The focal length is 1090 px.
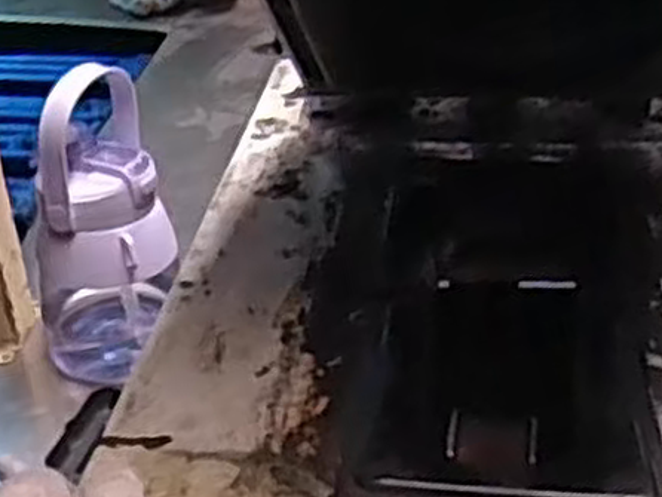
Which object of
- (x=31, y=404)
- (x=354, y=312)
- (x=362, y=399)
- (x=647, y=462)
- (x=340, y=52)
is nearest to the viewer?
(x=647, y=462)

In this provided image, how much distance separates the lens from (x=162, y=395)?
55.8 centimetres

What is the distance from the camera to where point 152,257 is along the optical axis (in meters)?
0.792

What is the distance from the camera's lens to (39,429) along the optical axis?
87.6 centimetres

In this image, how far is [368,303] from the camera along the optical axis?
0.619 m

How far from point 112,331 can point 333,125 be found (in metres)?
0.239

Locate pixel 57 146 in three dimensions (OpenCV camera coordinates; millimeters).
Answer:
(-181, -67, 726)

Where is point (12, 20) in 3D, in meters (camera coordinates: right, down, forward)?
(-0.472, -0.337, 1.641)

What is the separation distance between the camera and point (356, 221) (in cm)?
70.7

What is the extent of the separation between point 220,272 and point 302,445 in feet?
0.590

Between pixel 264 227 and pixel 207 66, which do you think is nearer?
pixel 264 227

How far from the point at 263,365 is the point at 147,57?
101.4cm

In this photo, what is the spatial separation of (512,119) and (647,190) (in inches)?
6.29

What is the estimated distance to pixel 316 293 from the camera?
64.3 centimetres

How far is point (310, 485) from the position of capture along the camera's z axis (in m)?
0.491

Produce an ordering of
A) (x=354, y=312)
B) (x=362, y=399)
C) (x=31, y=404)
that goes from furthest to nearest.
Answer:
(x=31, y=404) > (x=354, y=312) > (x=362, y=399)

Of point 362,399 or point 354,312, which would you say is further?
point 354,312

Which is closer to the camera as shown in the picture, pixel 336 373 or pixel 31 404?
pixel 336 373

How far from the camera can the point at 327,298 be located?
635 millimetres

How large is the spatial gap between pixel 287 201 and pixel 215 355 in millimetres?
185

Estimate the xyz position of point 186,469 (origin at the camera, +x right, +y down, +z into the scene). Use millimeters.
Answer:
(-68, 104, 505)

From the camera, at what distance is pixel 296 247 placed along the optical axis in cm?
69.3

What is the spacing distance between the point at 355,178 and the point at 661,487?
35.3cm
